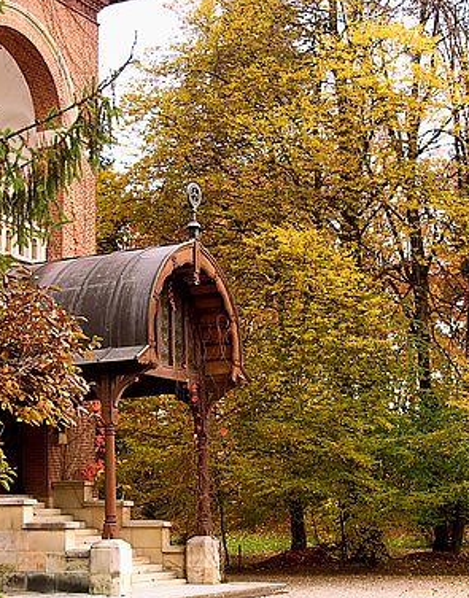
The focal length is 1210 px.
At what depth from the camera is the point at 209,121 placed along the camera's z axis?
25.1 metres

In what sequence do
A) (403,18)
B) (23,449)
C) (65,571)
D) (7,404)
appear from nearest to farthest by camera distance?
(7,404) → (65,571) → (23,449) → (403,18)

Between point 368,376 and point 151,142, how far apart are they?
7672 mm

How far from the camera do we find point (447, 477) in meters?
21.0

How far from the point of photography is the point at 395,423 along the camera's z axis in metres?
21.1

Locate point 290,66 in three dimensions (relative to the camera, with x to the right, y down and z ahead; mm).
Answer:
(1153, -4824, 25171)

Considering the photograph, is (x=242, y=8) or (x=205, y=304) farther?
(x=242, y=8)

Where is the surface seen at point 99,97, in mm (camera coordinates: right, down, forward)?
(-745, -1109, 6701)

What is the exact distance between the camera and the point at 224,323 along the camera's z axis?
61.5 ft

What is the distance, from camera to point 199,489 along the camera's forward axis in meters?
18.5

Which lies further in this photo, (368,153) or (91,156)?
(368,153)

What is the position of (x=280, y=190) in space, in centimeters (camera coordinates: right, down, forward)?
(92, -218, 2426)

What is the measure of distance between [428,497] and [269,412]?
9.98 ft

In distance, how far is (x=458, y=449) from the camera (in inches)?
805

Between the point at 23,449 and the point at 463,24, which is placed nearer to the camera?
the point at 23,449

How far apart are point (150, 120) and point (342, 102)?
429 centimetres

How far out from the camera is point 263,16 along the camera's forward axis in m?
25.2

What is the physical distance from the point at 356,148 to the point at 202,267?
7023mm

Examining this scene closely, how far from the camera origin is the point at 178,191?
84.0ft

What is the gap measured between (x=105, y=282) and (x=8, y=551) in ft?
12.8

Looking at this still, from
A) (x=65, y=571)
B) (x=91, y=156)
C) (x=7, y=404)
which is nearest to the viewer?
(x=91, y=156)

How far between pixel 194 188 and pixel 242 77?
304 inches

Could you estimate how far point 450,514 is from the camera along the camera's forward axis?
22.4m
